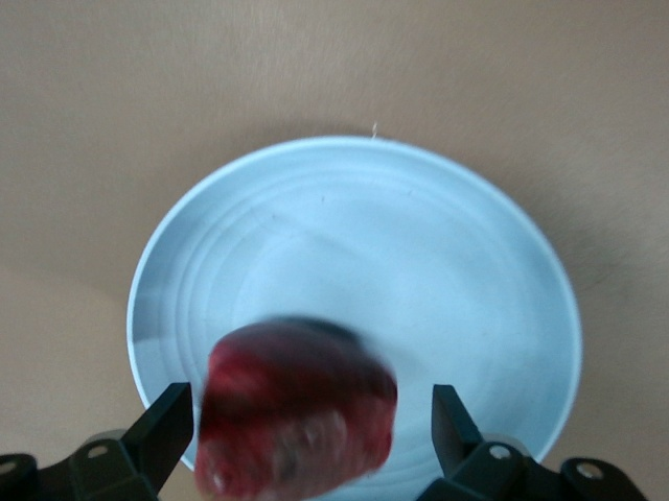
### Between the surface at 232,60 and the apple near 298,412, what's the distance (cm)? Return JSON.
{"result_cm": 14.4}

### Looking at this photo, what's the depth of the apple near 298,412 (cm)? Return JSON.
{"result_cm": 14.4}

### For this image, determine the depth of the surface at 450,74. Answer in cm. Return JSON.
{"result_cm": 16.3}

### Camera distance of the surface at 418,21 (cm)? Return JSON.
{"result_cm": 15.8}

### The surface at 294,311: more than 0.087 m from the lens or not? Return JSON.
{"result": true}

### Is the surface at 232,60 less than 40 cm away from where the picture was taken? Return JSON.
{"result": true}

